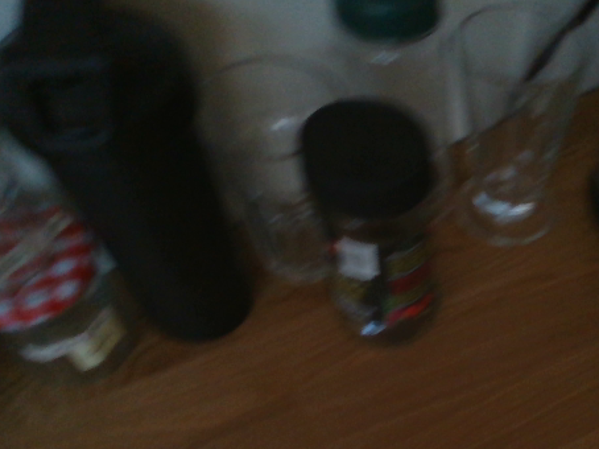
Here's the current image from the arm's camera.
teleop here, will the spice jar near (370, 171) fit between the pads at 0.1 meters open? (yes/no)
yes
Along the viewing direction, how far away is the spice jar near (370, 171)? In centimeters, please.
35.3 centimeters
